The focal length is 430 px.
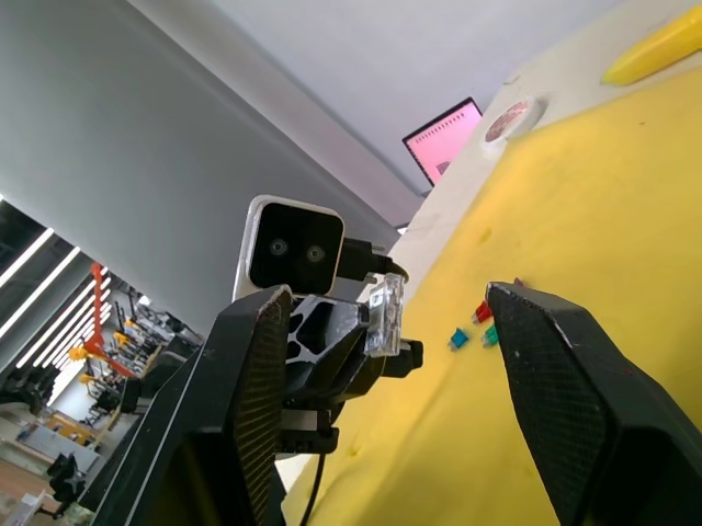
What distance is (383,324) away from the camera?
4.30 inches

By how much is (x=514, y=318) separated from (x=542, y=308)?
17 mm

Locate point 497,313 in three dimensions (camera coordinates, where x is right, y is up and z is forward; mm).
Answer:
(38, -14, 112)

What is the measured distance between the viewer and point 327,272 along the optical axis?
0.707 feet

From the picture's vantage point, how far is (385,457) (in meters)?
0.366

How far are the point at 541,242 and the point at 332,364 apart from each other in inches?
12.52

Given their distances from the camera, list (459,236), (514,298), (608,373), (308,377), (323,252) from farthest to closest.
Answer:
1. (459,236)
2. (323,252)
3. (308,377)
4. (514,298)
5. (608,373)

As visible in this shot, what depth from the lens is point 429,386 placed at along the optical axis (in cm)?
37.9

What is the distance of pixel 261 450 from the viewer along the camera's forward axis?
71 mm

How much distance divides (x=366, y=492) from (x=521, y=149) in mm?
440

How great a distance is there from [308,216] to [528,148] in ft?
1.407

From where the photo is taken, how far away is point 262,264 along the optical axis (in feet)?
0.681

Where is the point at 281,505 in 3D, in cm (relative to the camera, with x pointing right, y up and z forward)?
(-7.2, -26.1, 45.3)

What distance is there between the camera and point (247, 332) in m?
0.073

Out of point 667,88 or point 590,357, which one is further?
point 667,88

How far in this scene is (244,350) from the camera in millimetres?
69

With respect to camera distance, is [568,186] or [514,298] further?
[568,186]

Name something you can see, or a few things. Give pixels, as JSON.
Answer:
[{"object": "small clear fuse", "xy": [385, 316]}]
